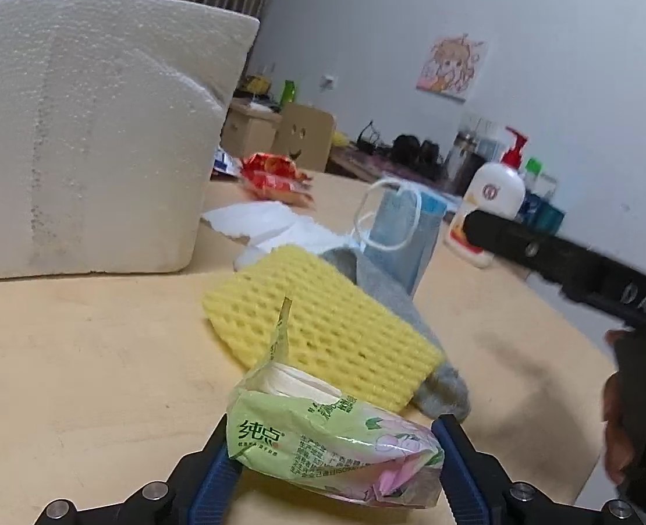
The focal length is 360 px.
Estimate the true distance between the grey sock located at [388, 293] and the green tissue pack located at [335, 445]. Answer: Somewhere around 147 mm.
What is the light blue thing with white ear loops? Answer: A face mask
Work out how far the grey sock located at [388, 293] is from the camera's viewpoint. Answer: About 223 mm.
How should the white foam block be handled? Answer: Gently, so it doesn't crumble
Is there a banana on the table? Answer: No, there is no banana on the table.
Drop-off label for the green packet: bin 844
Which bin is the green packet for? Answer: The green packet goes to bin 844.
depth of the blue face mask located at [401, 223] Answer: Around 217 mm.
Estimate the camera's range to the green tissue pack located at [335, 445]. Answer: It's about 84 mm away.
